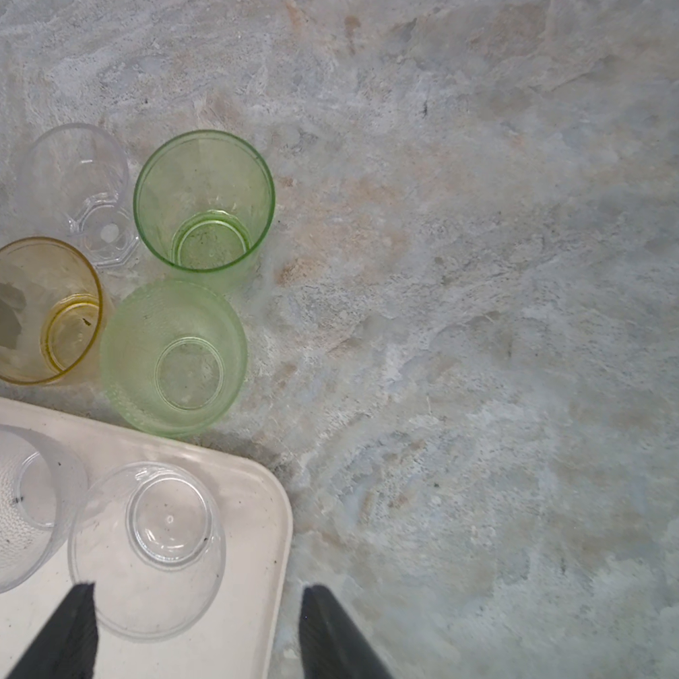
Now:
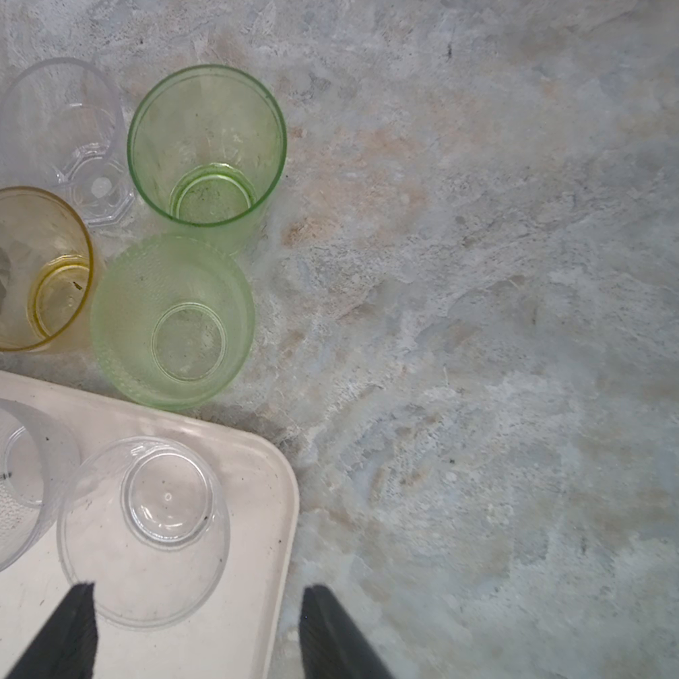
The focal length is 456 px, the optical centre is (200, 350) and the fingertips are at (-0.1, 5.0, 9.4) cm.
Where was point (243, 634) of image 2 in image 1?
[241, 652]
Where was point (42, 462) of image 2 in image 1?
[54, 486]
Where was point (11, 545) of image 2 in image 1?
[23, 564]
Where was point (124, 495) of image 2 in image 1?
[129, 517]
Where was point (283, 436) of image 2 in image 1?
[278, 462]
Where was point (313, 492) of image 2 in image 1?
[306, 514]
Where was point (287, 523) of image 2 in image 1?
[282, 544]
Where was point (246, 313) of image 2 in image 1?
[240, 348]
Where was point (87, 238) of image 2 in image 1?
[97, 280]
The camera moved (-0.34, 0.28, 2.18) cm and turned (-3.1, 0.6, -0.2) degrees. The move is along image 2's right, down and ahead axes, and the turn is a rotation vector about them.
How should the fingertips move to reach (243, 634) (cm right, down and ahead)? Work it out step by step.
Same point in image 1: (241, 652)
Lens distortion: small, but non-square pixels can throw off triangulation
Depth ≈ 25.5 cm
Right of the camera ≈ 2.5 cm
Down from the camera ≈ 14.9 cm
From the fingertips = (right, down, depth) - fingertips = (2.5, 14.9, 25.5) - (-0.1, 5.0, 9.4) = (2.6, 9.9, 16.1) cm
Between the fingers? no
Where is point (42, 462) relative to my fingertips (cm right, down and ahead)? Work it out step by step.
Same point in image 1: (54, 486)
Lens distortion: small
Without the rotation = (54, 486) rotated by (3.1, -0.6, 0.2) degrees = (50, 459)
Parallax in x = 50 - 42 = 8 px, too small to triangulate
Depth ≈ 19.5 cm
Right of the camera ≈ -6.7 cm
Down from the camera ≈ 4.5 cm
From the fingertips = (right, down, depth) - fingertips = (-6.7, 4.5, 19.5) - (-0.1, 5.0, 9.4) = (-6.6, -0.5, 10.1) cm
Between the fingers? no
